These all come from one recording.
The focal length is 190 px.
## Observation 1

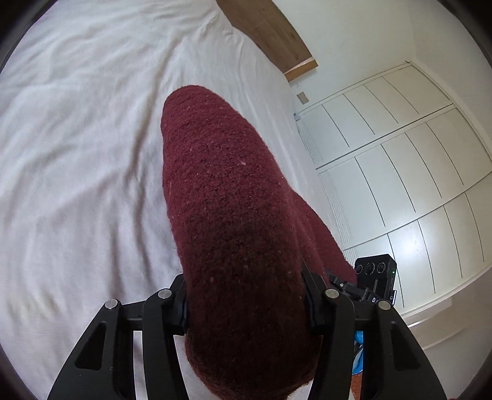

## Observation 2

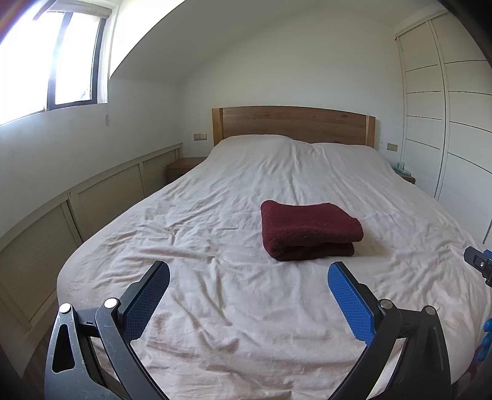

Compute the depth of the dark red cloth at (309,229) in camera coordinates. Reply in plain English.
About 451 mm.
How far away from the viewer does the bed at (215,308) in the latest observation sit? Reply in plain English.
Approximately 333 mm.
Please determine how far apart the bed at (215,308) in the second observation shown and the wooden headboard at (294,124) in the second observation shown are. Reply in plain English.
Just about 2004 mm.
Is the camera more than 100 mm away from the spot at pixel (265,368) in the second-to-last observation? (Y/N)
N.
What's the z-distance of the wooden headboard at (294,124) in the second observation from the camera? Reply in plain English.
Around 1900 mm.
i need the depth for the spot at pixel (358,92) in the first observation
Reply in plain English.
The depth is 1576 mm.
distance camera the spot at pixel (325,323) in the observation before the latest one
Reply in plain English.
69 mm or so.
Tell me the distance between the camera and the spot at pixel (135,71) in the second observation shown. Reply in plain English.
Somewhere near 1119 mm.
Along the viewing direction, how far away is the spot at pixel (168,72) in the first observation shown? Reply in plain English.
254 mm from the camera.
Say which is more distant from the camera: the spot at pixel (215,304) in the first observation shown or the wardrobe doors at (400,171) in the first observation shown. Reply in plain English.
The wardrobe doors at (400,171) in the first observation shown.
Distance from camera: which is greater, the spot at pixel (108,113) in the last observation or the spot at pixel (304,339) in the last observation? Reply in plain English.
It would be the spot at pixel (108,113) in the last observation.
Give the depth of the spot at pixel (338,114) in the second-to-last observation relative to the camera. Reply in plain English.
Approximately 1711 mm.
